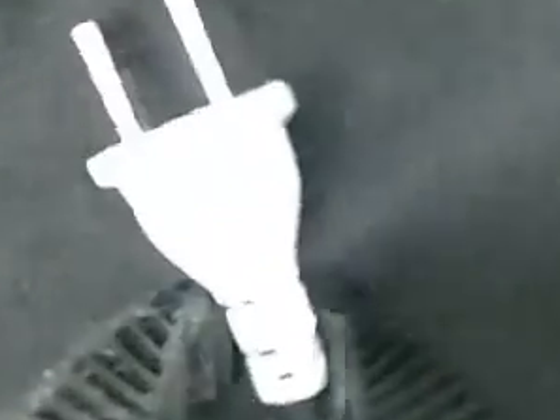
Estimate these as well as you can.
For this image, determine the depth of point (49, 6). Around 4.3 in.
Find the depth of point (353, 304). Around 4.7 in.
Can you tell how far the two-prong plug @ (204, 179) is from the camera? Around 4.2 in.
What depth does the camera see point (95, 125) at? Around 4.6 in.
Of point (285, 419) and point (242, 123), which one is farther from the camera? Point (285, 419).
